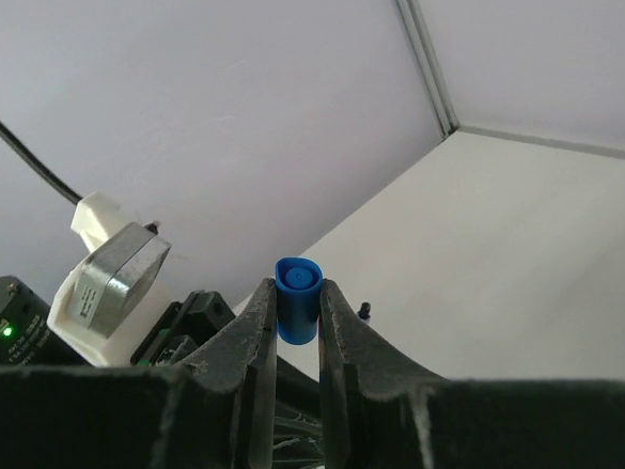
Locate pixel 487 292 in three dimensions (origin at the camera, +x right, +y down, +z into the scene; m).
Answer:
(0.221, 0.073, 0.527)

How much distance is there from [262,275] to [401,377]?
2.592ft

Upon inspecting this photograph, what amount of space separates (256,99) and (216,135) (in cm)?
9.4

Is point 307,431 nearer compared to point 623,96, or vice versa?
point 307,431

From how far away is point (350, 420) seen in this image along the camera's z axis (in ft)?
0.158

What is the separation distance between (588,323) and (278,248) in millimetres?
546

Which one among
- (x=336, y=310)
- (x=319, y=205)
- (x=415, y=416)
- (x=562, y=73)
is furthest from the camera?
(x=319, y=205)

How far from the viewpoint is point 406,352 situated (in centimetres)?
51.7

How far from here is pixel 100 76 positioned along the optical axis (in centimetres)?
61.3

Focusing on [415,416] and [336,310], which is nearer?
[415,416]

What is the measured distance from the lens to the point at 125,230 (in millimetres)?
198

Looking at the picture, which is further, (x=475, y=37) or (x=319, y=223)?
(x=319, y=223)

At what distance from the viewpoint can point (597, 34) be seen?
537 millimetres

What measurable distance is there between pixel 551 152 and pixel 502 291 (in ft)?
0.953

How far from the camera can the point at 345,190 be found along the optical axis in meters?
0.866

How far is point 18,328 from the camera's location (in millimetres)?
213

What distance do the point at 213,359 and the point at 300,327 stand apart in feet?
0.207

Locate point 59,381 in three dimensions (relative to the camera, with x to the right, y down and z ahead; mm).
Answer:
(-21, 12, 34)

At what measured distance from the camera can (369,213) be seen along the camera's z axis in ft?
2.585

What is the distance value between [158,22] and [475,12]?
1.628 ft

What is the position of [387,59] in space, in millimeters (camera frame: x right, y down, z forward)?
(144, -337, 805)

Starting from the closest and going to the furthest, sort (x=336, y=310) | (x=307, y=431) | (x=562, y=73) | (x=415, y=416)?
1. (x=415, y=416)
2. (x=336, y=310)
3. (x=307, y=431)
4. (x=562, y=73)

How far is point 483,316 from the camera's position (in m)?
0.503
